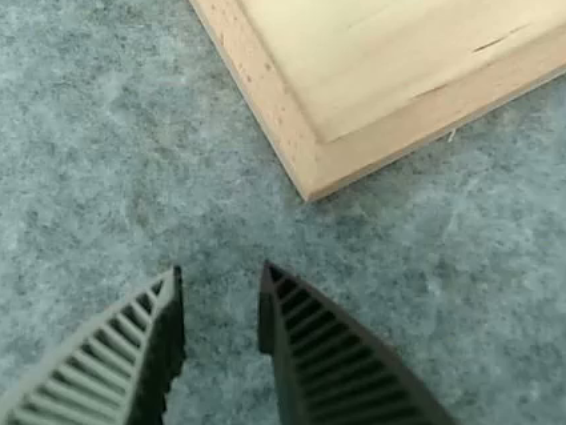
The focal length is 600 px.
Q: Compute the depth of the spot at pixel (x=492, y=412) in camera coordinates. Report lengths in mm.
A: approx. 148 mm
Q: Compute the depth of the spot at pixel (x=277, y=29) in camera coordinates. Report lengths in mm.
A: approx. 169 mm
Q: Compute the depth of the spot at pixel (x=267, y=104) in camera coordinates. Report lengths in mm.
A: approx. 158 mm
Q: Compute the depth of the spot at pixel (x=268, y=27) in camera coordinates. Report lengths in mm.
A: approx. 169 mm
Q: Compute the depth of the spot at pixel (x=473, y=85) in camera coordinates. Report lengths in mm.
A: approx. 165 mm
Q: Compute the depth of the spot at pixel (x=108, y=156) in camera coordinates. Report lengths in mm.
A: approx. 161 mm
